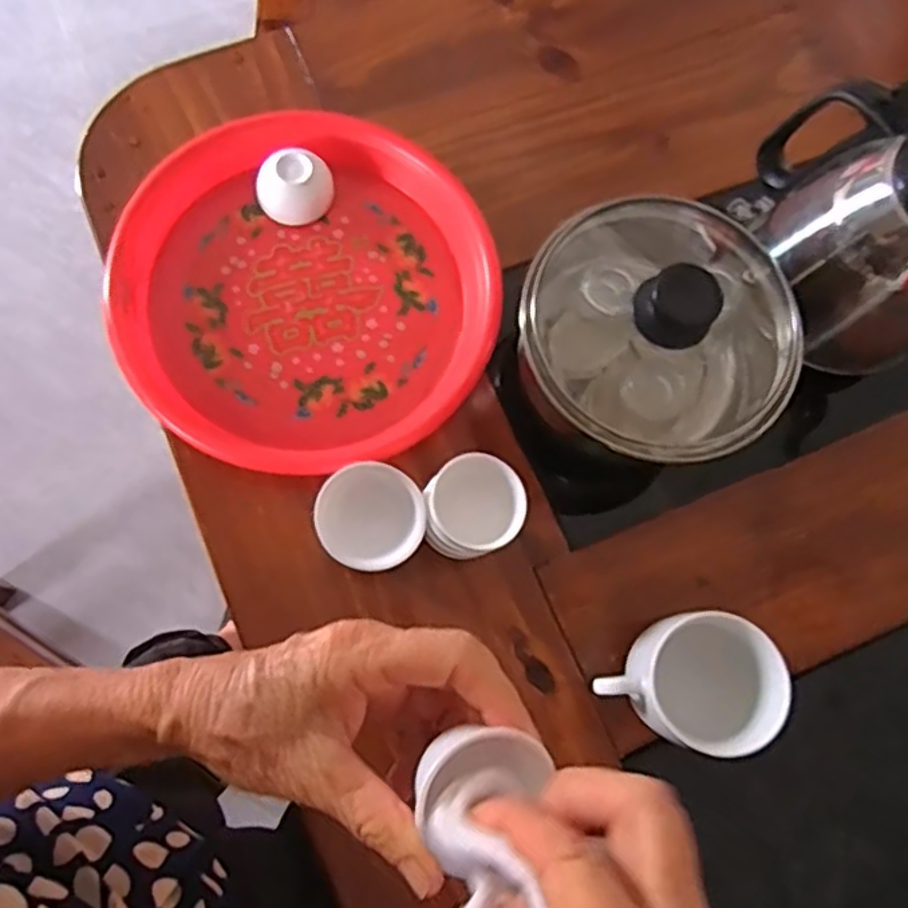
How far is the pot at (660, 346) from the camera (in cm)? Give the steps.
Edges: (517, 337), (804, 337)
Physical size ≈ 17.9 cm
Apparent size = 804 − 517 = 287 px
Focal length ≈ 760 px
Distance from the camera = focal length × physical size / apparent size = 760 × 17.9 / 287 = 47.4 cm
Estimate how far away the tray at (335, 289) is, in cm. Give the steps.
Edges: (102, 299), (502, 296)
Physical size ≈ 27.5 cm
Apparent size = √((502 − 102)² + (299 − 296)²) = 400 px
Distance from the camera = focal length × physical size / apparent size = 760 × 27.5 / 400 = 52.2 cm
